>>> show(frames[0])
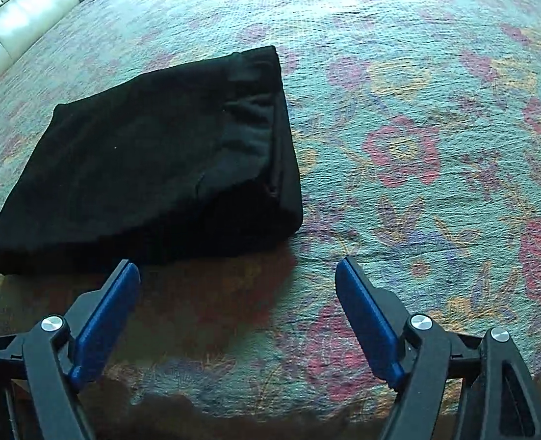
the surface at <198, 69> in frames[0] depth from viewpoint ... 258 mm.
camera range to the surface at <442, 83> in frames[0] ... 277 mm.
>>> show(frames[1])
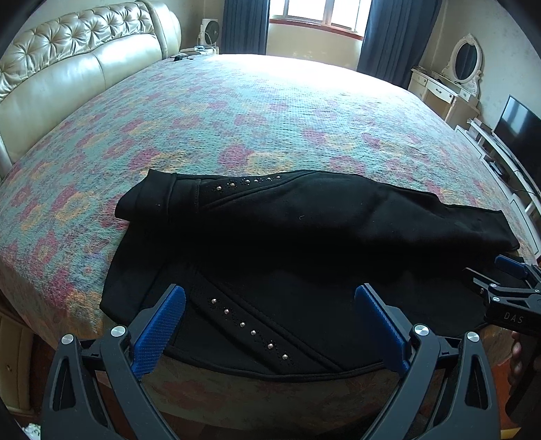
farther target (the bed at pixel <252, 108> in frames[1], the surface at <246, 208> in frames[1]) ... The bed at pixel <252, 108> in frames[1].
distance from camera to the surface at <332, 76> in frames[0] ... 318 mm.
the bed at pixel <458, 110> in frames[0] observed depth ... 254 mm.
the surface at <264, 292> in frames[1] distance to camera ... 194 mm.
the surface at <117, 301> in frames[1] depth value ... 157 mm.
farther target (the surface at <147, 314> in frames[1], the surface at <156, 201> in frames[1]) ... The surface at <156, 201> in frames[1].
